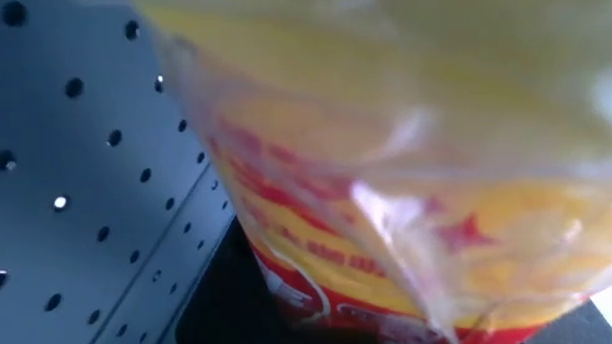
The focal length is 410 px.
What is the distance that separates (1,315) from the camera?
0.386 feet

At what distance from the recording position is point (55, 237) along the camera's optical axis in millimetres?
127

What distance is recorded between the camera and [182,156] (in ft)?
0.595

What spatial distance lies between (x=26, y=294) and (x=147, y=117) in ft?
0.213

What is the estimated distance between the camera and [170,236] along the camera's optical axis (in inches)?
7.44

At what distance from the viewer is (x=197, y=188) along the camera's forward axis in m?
0.202

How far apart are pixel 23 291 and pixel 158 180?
0.195 ft

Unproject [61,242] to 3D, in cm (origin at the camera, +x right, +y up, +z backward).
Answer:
(-7.3, -2.1, -13.0)

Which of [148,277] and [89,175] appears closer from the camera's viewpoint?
[89,175]

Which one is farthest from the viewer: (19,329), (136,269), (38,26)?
(136,269)

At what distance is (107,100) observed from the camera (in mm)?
132

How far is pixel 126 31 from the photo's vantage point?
0.424 feet

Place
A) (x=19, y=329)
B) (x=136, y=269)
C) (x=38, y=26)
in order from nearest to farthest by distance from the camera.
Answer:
1. (x=38, y=26)
2. (x=19, y=329)
3. (x=136, y=269)

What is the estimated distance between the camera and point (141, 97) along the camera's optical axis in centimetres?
14.6

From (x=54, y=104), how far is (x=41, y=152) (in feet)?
0.044

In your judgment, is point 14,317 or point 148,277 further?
point 148,277

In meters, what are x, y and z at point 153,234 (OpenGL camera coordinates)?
(-0.062, -0.026, -0.177)

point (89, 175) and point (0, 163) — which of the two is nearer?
point (0, 163)

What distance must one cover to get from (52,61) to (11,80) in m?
0.012

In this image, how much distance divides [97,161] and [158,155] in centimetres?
3.1

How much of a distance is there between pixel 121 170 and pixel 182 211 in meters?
0.050

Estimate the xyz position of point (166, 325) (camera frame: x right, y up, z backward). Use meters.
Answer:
(-0.067, -0.075, -0.209)

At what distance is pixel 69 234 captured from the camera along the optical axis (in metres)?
0.132
